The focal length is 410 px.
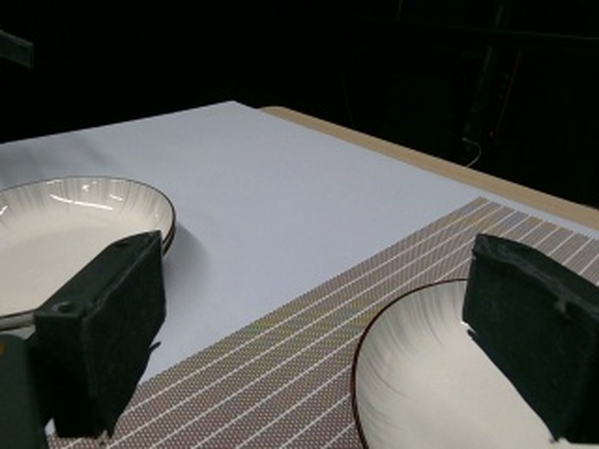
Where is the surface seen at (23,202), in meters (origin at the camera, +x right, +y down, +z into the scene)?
(-0.233, -0.018, 0.328)

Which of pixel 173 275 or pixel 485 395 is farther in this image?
pixel 173 275

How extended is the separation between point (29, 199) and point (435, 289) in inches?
12.87

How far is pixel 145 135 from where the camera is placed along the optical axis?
56.7 centimetres

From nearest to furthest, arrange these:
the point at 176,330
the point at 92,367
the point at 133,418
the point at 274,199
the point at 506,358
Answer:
the point at 92,367, the point at 506,358, the point at 133,418, the point at 176,330, the point at 274,199

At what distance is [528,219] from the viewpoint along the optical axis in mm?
393

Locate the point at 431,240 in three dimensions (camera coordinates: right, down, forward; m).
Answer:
(0.112, 0.014, 0.356)

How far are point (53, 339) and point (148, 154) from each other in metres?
0.486

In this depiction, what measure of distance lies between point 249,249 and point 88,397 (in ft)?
0.900

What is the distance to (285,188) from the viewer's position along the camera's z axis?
43.7cm

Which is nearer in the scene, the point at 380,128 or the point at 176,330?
the point at 176,330

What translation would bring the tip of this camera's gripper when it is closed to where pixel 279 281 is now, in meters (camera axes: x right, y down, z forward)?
(-0.017, 0.036, 0.188)

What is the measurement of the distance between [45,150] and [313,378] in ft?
1.562

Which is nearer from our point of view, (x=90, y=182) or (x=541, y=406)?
(x=541, y=406)

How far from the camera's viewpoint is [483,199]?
42.6 cm

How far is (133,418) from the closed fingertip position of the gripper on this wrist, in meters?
0.154

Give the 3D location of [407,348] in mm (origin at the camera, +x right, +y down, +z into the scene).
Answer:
(60, 69, 231)

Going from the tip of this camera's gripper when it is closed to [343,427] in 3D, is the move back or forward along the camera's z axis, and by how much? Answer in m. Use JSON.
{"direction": "forward", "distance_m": 0.091}

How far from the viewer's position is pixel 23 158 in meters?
0.482

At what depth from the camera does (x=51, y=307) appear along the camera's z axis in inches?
2.37

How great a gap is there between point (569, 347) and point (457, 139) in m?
1.770

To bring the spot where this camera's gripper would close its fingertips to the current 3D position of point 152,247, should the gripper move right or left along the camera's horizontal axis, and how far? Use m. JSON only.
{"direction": "left", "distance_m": 0.033}

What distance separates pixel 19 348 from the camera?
0.187 feet

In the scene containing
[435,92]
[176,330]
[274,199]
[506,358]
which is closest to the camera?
[506,358]

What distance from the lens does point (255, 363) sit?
23.5 cm

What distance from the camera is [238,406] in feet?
0.691

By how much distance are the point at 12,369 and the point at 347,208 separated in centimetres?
35.9
